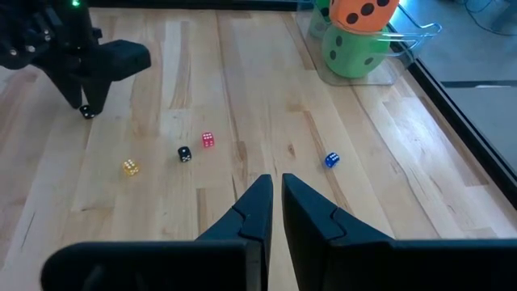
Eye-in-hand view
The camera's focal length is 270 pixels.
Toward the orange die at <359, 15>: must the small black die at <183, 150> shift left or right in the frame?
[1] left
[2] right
[2]
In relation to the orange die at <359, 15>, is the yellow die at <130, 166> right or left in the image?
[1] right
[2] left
[2]
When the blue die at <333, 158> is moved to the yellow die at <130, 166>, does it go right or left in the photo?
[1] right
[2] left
[2]
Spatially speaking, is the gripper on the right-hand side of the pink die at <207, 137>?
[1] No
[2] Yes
[2]
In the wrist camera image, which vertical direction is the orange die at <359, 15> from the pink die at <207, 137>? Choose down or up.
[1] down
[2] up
[2]
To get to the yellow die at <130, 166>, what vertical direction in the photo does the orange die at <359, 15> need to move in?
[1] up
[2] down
[2]
